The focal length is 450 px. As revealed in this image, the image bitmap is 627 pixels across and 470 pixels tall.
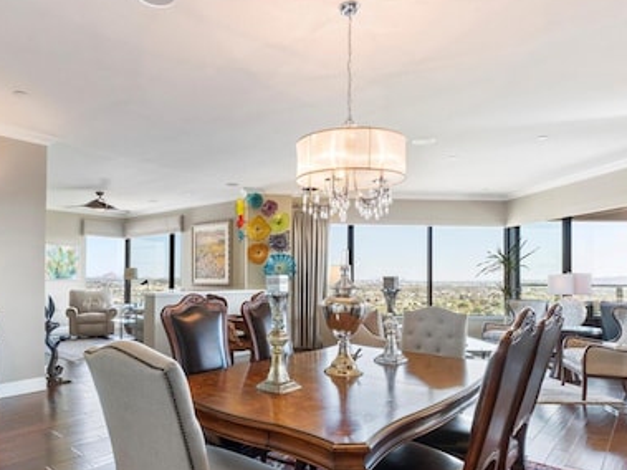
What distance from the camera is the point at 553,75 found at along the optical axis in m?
3.41

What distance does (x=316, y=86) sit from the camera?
3.37m

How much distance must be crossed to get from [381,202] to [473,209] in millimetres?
5211

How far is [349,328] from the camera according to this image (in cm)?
215

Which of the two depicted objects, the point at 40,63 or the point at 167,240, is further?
the point at 167,240

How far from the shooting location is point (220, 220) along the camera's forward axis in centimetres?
779

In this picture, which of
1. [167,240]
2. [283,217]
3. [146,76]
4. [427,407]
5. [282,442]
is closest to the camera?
[282,442]

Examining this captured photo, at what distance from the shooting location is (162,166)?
5.49 metres

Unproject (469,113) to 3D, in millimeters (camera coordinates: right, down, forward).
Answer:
(1232, -979, 4083)

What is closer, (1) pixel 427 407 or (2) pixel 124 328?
(1) pixel 427 407

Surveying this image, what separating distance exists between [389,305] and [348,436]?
1.59m

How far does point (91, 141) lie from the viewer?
440 cm

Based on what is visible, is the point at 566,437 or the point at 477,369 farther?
the point at 566,437

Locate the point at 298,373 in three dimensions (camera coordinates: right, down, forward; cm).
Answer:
(-9, 73, 232)

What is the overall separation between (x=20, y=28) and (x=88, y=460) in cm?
263

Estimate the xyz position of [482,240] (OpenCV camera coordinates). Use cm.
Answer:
(274, 14, 814)

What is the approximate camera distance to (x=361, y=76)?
10.6ft

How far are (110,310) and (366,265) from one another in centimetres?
484

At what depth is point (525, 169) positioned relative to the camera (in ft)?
20.6

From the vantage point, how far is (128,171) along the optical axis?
18.8ft

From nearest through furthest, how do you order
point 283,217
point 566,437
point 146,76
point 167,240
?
point 146,76 → point 566,437 → point 283,217 → point 167,240

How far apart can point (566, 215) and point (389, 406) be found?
20.0 feet

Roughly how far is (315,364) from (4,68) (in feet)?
9.09
